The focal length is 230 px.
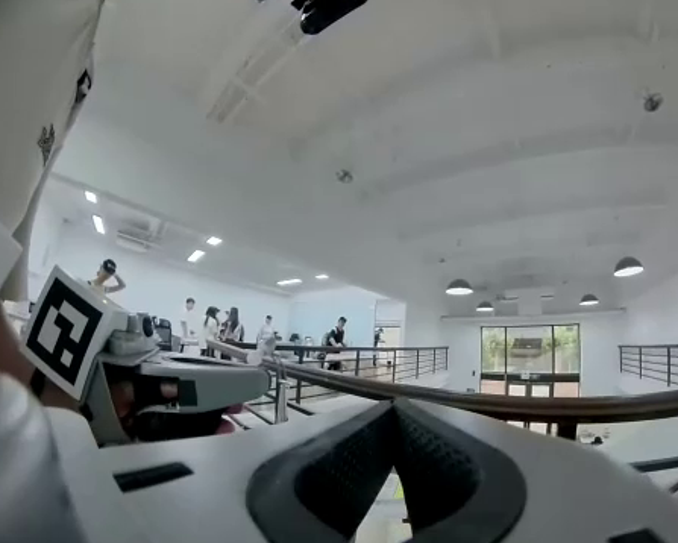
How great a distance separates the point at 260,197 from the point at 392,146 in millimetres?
2154

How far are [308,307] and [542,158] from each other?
762.4 centimetres

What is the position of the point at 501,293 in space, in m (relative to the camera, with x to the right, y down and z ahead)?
(4.565, 0.583, 5.425)

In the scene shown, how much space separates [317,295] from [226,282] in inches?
120.46

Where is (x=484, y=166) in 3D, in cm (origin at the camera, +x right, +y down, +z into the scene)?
(201.9, -158.6, 273.4)

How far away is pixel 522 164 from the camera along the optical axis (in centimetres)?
245.3

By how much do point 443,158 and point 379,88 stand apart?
133.2 cm

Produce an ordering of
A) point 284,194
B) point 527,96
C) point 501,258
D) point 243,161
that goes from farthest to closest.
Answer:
point 501,258
point 284,194
point 243,161
point 527,96

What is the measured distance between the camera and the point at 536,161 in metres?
2.305

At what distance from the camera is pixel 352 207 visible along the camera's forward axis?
4323 mm

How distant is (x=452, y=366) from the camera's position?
6767 millimetres

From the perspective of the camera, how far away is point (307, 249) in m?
4.168

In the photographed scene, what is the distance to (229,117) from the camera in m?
2.544

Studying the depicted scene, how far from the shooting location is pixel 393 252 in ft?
17.124

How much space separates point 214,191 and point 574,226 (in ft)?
20.832

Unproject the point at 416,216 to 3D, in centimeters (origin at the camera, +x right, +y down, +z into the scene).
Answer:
(146.6, -110.0, 422.4)

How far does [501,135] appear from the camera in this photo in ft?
7.276

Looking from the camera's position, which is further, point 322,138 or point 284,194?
point 284,194

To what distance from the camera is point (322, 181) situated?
374.3 cm

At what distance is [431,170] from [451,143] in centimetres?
57.3

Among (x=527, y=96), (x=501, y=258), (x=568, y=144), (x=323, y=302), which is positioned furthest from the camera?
(x=323, y=302)

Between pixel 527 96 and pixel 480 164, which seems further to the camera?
pixel 480 164

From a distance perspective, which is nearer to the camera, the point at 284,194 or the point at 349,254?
the point at 284,194
